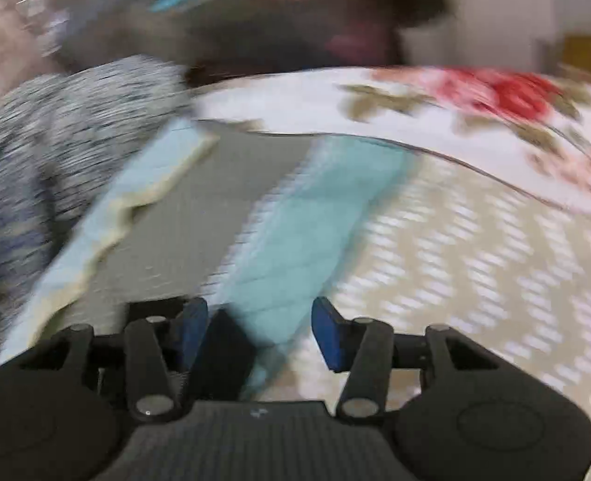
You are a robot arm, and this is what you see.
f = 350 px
Looking at the point at (x=129, y=347) and the blue-grey patterned blanket seen at (x=31, y=166), the camera sits closer to the point at (x=129, y=347).
Of the point at (x=184, y=108) and the floral sheet seen at (x=474, y=109), the camera is closer to the floral sheet seen at (x=474, y=109).
Out of the pants seen at (x=229, y=343) and the point at (x=155, y=343), closest to the camera is the point at (x=155, y=343).
From where the picture was taken, the point at (x=139, y=190) is about 46.7 cm away.
Along the camera's viewing axis, the point at (x=37, y=277) is 45.8 cm out.
Out of the point at (x=37, y=191) and the point at (x=437, y=247), the one further from the camera is the point at (x=37, y=191).
